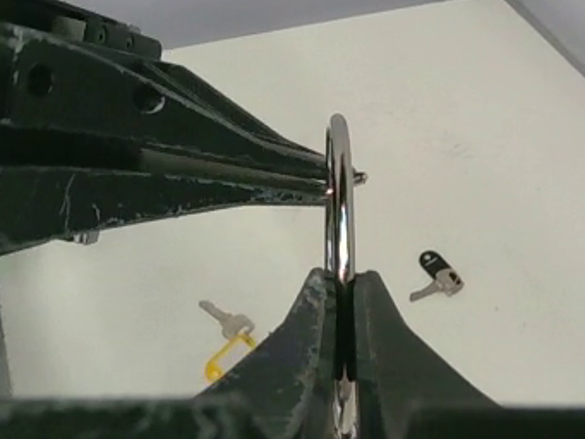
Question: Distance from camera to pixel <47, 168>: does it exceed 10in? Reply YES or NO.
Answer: NO.

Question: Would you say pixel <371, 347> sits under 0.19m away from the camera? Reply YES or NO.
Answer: YES.

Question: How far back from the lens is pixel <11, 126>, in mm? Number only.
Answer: 158

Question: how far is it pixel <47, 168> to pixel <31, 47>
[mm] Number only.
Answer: 30

